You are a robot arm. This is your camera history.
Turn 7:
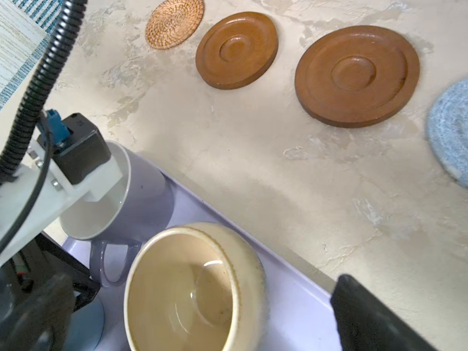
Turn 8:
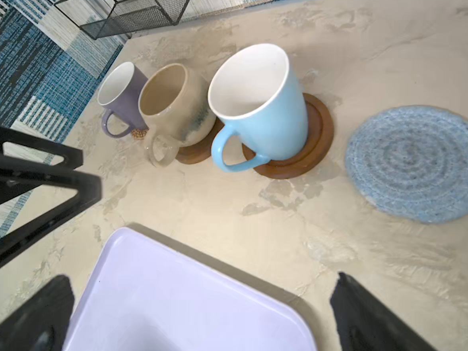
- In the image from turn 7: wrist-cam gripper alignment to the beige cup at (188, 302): 10 mm left and 140 mm down
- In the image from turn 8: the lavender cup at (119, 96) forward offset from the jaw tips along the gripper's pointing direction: 356 mm
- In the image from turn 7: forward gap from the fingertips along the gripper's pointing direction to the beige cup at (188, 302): 91 mm
